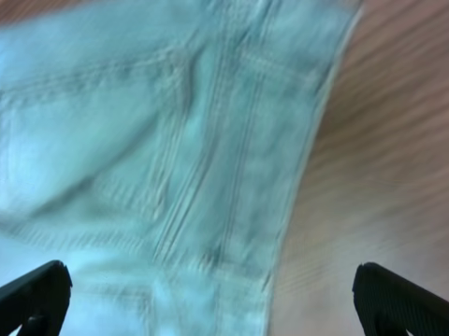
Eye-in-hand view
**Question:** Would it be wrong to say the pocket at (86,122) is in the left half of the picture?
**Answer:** no

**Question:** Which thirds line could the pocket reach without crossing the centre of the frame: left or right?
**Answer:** left

